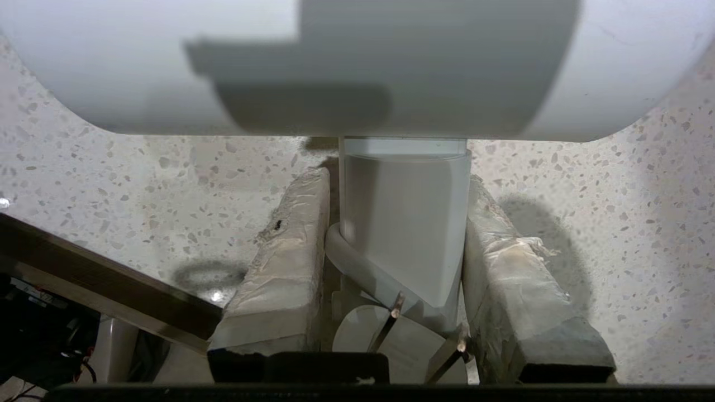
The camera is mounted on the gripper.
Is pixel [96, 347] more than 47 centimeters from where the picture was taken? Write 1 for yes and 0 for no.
1
